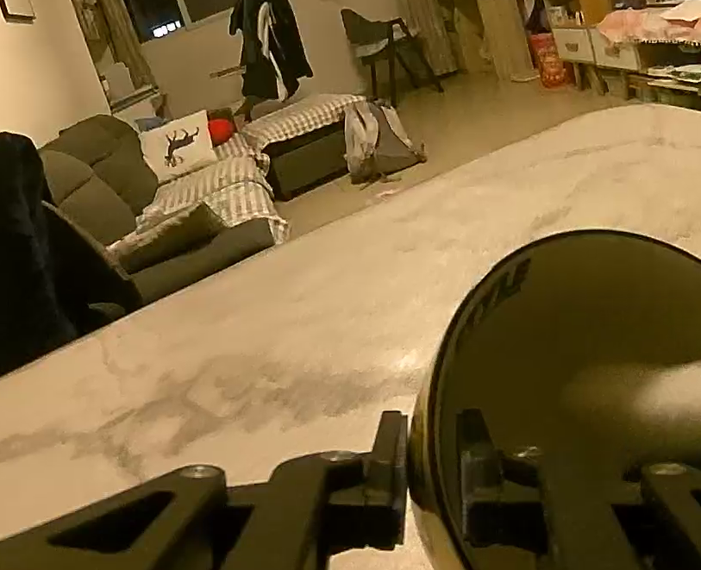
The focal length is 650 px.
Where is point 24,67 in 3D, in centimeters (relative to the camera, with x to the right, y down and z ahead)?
(-161.4, -103.1, 274.0)

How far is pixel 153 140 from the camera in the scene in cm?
352.3

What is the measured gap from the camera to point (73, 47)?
3.876m

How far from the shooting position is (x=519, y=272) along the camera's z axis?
156 millimetres

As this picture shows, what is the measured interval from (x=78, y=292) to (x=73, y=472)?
0.856 metres

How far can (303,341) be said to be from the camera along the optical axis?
0.395m

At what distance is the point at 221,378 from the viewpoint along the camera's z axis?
392 mm

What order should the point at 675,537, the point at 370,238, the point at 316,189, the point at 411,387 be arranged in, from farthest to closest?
the point at 316,189 > the point at 370,238 > the point at 411,387 > the point at 675,537

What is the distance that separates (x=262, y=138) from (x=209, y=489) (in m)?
3.654

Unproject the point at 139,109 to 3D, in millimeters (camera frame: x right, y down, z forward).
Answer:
(-1497, -1202, 4247)

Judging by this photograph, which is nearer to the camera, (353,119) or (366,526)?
(366,526)

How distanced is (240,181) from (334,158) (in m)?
1.065

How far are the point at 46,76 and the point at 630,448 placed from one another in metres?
3.609

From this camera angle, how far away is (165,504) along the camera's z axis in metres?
0.089

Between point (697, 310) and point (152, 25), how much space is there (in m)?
5.587

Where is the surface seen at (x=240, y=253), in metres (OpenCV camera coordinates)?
(-0.232, -0.066, 1.345)

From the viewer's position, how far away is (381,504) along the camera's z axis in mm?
101

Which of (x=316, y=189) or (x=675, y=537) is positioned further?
(x=316, y=189)

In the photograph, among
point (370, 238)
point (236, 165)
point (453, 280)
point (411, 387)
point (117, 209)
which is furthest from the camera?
point (236, 165)

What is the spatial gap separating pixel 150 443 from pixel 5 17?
10.053 feet

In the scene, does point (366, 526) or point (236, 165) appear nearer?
point (366, 526)

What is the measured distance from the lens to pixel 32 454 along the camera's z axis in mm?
387

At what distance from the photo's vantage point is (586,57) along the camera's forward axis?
3825mm
